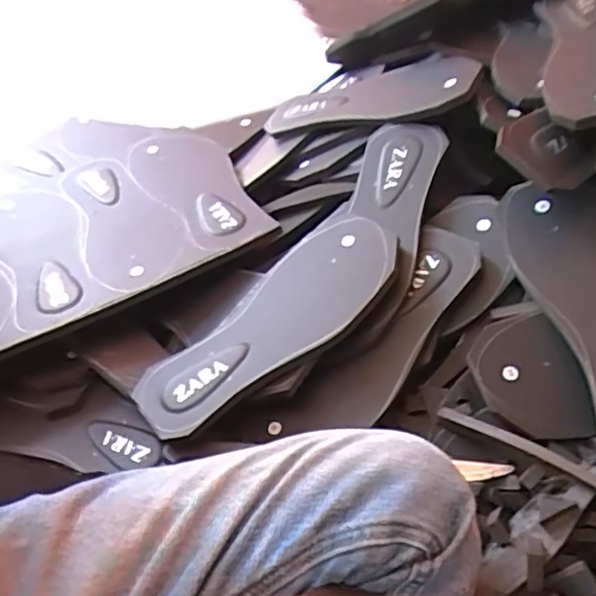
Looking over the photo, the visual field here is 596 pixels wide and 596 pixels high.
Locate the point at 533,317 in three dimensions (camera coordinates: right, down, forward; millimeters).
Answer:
(185, 15, 494)

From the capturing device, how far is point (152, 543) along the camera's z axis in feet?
1.123

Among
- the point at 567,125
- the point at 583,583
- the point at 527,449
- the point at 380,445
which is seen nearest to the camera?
the point at 380,445

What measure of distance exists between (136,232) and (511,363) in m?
0.368

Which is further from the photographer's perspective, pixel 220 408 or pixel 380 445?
pixel 220 408

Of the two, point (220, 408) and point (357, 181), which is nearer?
point (220, 408)

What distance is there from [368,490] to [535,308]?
0.242m

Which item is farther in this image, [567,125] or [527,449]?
[567,125]

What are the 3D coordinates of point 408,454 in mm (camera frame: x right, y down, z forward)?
(62, 88, 355)

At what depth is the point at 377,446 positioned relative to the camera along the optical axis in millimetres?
361

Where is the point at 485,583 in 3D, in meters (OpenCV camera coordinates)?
(0.123, 0.188, 0.416)

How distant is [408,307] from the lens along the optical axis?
52.7 cm

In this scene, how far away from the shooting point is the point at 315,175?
0.647 m

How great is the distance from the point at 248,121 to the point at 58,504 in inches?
21.36

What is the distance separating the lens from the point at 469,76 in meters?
0.567

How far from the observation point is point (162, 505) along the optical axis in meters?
0.359

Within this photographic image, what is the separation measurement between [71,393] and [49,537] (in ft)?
0.698

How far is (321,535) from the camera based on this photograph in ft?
1.067

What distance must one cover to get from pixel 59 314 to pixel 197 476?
0.787 ft

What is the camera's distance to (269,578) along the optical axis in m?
0.320

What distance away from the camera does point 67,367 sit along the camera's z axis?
57.5cm

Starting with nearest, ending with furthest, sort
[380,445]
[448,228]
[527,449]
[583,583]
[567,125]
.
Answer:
1. [380,445]
2. [583,583]
3. [527,449]
4. [567,125]
5. [448,228]

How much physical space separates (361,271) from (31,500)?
0.300 meters
